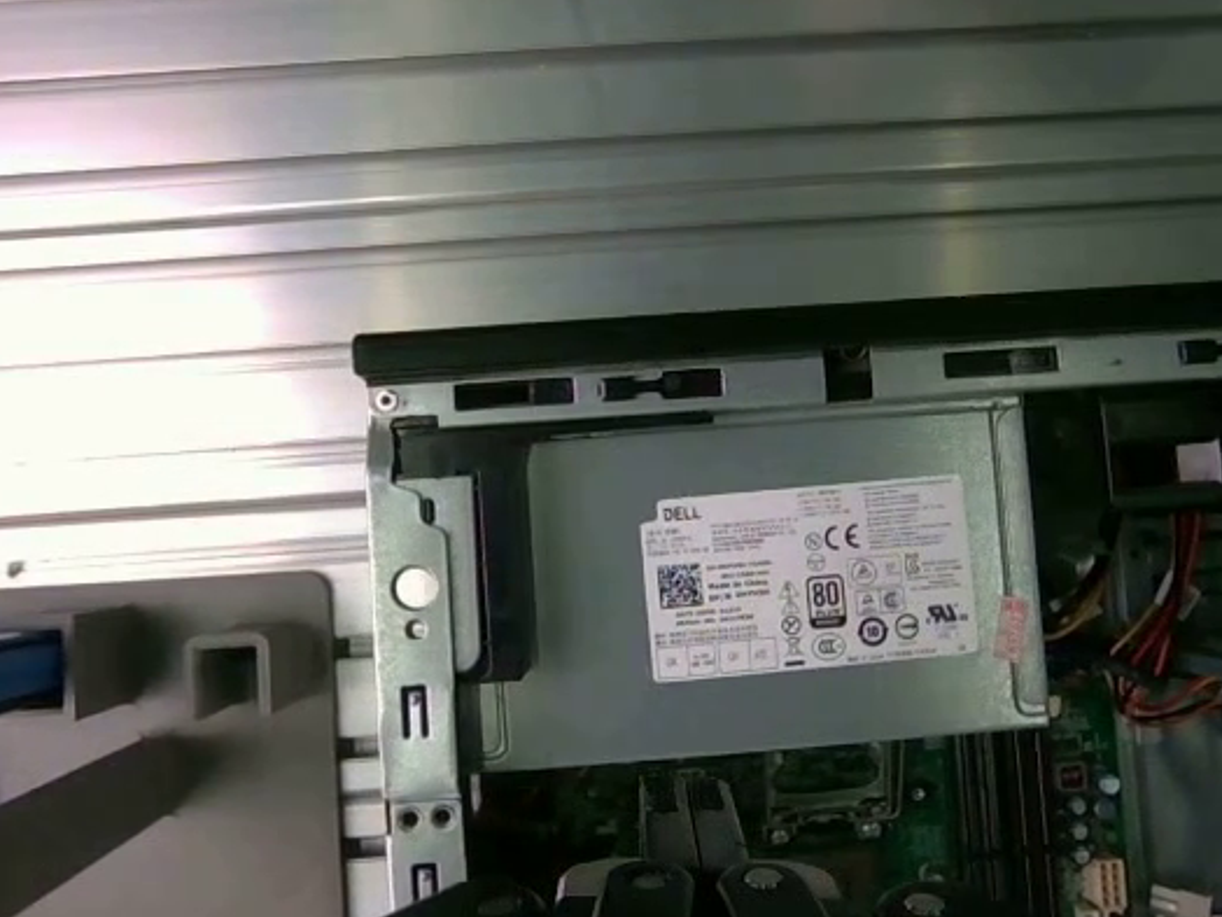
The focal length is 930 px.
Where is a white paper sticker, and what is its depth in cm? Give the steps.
Pixel: (843, 575)
Edge pixels: (648, 592), (968, 564)
Size in the image = sqrt((968 - 648)^2 + (592 - 564)^2) = 321 px
Real size ≈ 7.6 cm
Distance = focal length * real size / size in the image = 930 * 7.6 / 321 = 22.0 cm
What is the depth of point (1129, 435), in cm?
22.2
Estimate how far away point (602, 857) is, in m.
0.345
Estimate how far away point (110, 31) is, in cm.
38.1
